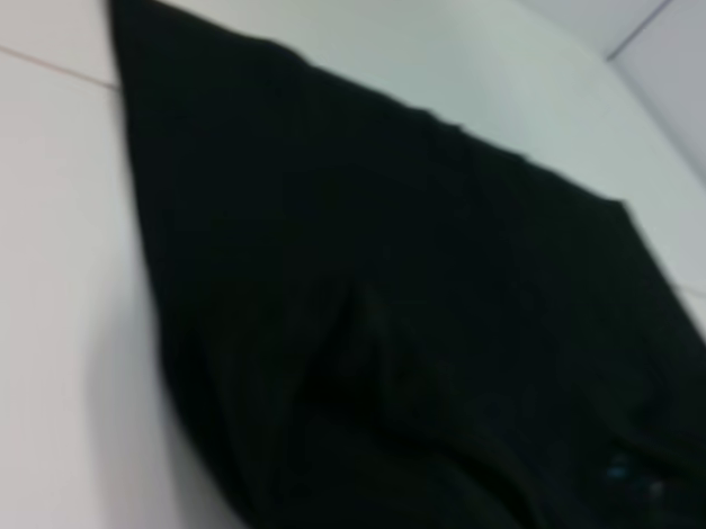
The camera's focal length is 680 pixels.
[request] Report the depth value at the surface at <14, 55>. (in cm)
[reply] 29.9 centimetres
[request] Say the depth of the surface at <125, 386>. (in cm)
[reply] 22.9 centimetres
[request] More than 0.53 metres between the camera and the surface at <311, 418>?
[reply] no
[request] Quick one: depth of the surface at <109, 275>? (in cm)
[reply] 25.4 centimetres
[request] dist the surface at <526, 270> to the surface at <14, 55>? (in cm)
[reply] 32.3 centimetres
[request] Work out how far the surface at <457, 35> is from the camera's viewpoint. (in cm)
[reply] 73.5 centimetres
